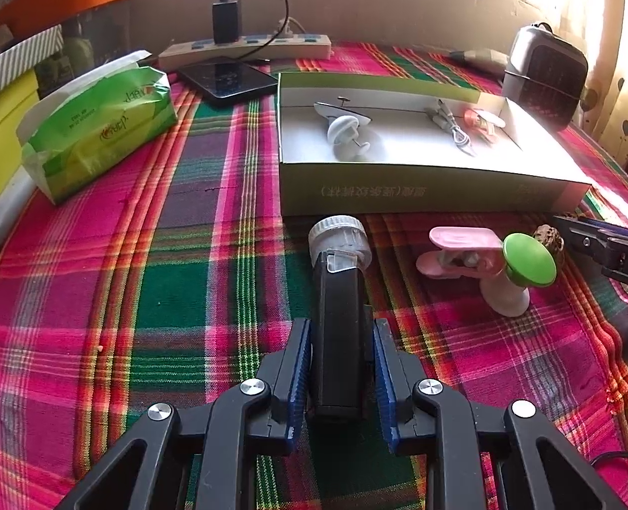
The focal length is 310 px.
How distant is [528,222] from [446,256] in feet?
0.336

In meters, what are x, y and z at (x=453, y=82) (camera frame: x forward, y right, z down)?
(0.377, 0.205, -0.261)

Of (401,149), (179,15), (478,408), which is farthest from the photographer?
(179,15)

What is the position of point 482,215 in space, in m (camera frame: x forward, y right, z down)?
(0.183, 0.111, -0.026)

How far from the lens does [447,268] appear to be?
144 mm

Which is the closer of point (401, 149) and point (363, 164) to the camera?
point (363, 164)

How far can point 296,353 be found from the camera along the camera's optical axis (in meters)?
0.095

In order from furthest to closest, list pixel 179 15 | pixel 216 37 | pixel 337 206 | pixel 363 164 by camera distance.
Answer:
pixel 179 15 → pixel 216 37 → pixel 337 206 → pixel 363 164

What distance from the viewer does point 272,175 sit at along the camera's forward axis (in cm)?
19.6

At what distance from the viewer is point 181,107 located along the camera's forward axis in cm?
26.7

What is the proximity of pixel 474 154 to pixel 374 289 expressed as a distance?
0.566 ft

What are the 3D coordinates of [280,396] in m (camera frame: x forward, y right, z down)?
(0.077, -0.009, 0.038)

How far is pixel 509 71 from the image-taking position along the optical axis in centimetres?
27.5

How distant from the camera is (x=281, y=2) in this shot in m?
0.425

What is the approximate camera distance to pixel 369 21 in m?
0.467

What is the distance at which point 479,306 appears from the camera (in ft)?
0.463

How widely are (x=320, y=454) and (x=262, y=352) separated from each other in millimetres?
49

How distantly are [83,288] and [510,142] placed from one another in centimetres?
37.7

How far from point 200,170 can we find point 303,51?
0.289 meters

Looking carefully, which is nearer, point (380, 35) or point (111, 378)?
point (111, 378)

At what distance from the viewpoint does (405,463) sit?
9.6cm

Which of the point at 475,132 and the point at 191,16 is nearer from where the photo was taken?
the point at 475,132

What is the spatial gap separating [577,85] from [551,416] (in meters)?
0.397
